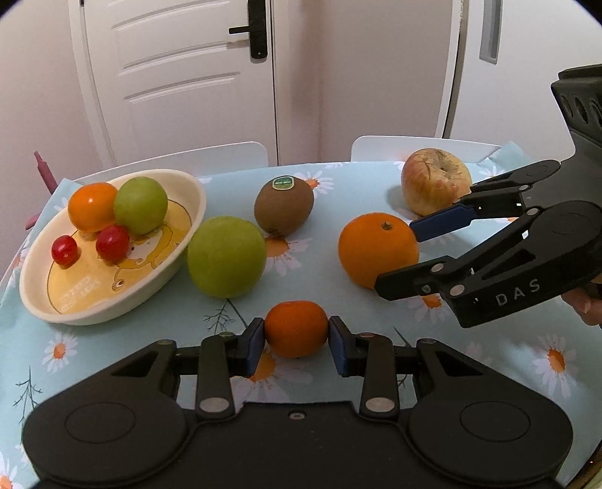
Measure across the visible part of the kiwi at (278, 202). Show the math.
Physical span: about 4.6 cm
Opposite edges: (260, 190), (305, 220)
Span in pixels = sqrt((305 - 260)^2 + (220 - 190)^2) = 54 px
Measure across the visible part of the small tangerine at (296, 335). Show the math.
Physical span: about 3.0 cm
Opposite edges: (296, 300), (296, 358)
Span in pixels = 358 - 300 = 58 px
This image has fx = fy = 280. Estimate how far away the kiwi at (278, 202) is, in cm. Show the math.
Depth = focal length * physical span / span in pixels = 280 * 4.6 / 54 = 23.9 cm
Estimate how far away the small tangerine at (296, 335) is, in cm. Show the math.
Depth = focal length * physical span / span in pixels = 280 * 3.0 / 58 = 14.5 cm
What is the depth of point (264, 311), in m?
0.18
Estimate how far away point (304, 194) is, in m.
0.23
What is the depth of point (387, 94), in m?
0.52
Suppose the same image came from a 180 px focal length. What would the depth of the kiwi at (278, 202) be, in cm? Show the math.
Depth = focal length * physical span / span in pixels = 180 * 4.6 / 54 = 15.3 cm
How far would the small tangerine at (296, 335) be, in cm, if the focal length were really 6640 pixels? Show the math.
Depth = focal length * physical span / span in pixels = 6640 * 3.0 / 58 = 343.4 cm
